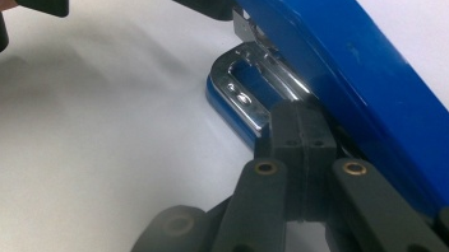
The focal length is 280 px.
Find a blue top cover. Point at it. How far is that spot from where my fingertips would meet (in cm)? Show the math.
Where the fingertips would meet: pixel (289, 122), depth ≈ 11.2 cm
Blue top cover: pixel (370, 89), depth ≈ 7.6 cm
Ahead = object depth - fingertip depth = 7.6 - 11.2 = -3.6 cm
Right of the fingertips ≈ 2.0 cm
Down from the fingertips ≈ -1.1 cm
Distance = √(ahead² + right² + down²) = √((-3.6)² + 2.0² + (-1.1)²) = 4.3 cm
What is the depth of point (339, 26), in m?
0.077
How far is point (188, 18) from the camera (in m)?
0.178
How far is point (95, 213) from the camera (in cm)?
10.9
